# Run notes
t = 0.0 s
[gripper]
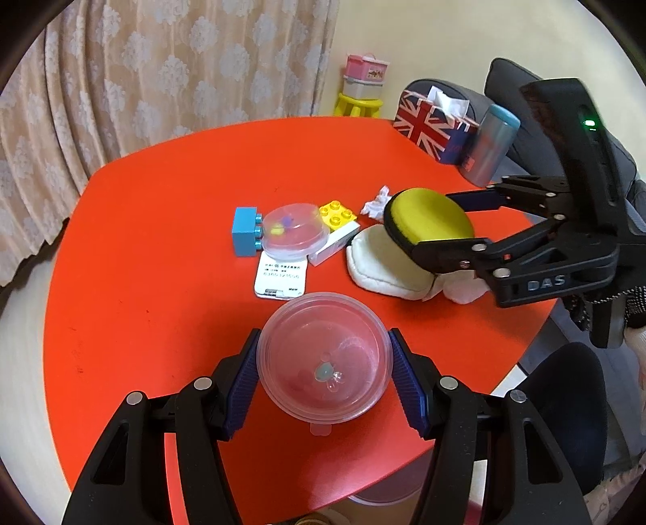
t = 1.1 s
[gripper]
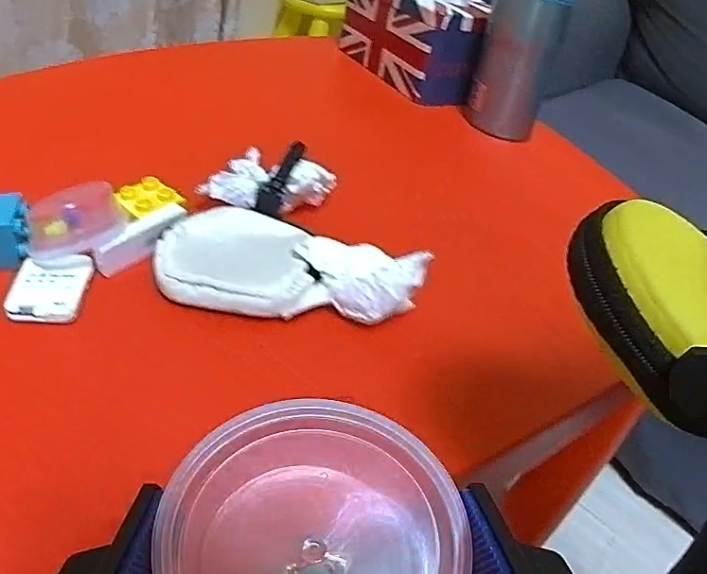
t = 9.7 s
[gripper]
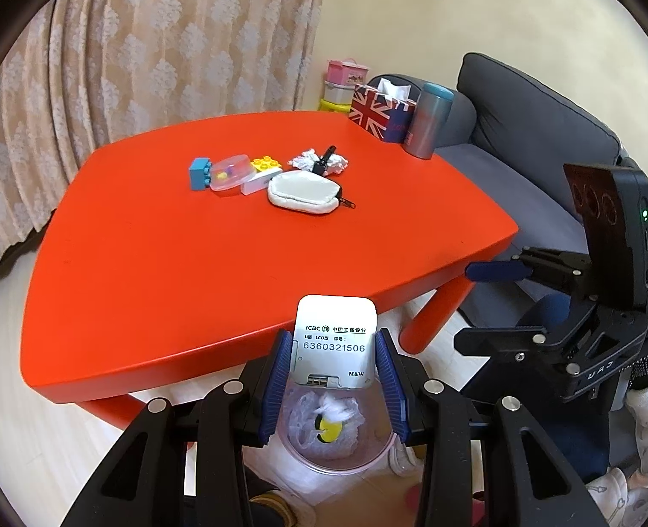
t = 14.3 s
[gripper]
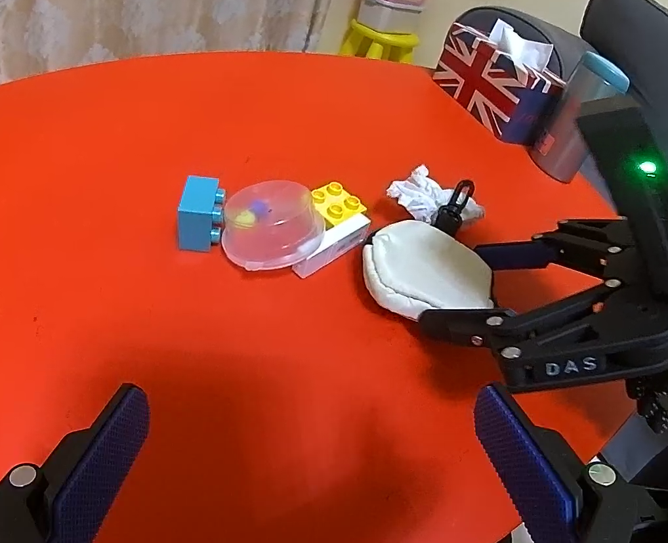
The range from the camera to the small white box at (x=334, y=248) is 23.7 centimeters.
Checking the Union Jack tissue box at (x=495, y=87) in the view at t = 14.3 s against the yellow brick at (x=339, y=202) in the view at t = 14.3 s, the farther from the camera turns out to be the Union Jack tissue box.
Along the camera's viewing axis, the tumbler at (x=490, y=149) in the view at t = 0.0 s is 31.9 centimeters out.
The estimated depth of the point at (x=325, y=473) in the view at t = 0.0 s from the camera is 12.2 centimeters.
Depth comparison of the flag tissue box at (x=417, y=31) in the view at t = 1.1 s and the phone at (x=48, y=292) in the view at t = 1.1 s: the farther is the flag tissue box.
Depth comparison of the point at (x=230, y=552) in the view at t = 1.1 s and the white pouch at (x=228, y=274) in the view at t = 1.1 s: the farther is the white pouch at (x=228, y=274) in the view at t = 1.1 s.
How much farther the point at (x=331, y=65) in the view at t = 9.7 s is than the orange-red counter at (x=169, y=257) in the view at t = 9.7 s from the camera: 102.5 centimeters.
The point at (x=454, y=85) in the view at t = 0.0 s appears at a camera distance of 43.7 centimeters.
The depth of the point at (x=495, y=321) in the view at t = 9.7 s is 70.2 centimeters.
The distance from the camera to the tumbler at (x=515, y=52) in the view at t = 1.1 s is 45.7 centimeters.
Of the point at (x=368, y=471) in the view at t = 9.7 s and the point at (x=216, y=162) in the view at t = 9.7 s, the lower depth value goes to the point at (x=216, y=162) in the view at t = 9.7 s.
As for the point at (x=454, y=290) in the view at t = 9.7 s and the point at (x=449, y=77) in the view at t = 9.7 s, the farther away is the point at (x=449, y=77) in the view at t = 9.7 s.
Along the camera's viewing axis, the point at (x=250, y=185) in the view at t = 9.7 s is 29.5 centimeters out.
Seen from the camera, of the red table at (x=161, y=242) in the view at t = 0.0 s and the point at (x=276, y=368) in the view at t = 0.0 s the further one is the red table at (x=161, y=242) in the view at t = 0.0 s.
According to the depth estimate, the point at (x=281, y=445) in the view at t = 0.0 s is 13.1 centimeters from the camera.
